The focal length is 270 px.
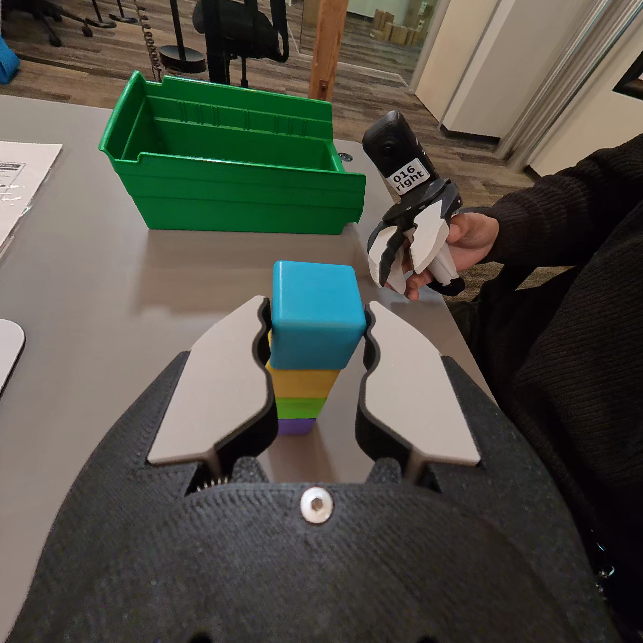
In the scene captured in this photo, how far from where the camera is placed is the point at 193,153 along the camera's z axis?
450 millimetres

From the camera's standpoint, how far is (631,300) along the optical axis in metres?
0.265

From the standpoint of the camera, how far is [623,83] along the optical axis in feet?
1.768

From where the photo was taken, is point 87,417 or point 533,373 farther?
point 533,373

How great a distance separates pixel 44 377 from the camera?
23.4cm

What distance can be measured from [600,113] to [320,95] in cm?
213.5

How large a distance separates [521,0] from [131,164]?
125.89 inches

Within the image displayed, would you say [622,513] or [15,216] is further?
[15,216]

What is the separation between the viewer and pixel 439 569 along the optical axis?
0.139 ft

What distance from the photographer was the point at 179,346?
0.896 feet

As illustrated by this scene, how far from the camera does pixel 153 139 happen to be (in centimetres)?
39.8

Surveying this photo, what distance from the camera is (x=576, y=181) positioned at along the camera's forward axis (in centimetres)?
38.4

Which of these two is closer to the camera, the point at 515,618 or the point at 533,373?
the point at 515,618

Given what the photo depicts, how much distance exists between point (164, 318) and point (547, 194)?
50.9 centimetres

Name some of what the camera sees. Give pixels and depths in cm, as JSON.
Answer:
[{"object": "grey table", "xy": [87, 278], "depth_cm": 29.5}, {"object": "green plastic bin", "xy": [243, 195], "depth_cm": 32.7}]

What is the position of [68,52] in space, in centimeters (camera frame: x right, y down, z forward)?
(-199.5, -212.5, 212.8)

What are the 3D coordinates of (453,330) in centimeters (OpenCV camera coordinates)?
(17.4, 1.2, 35.5)

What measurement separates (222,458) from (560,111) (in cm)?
329.0
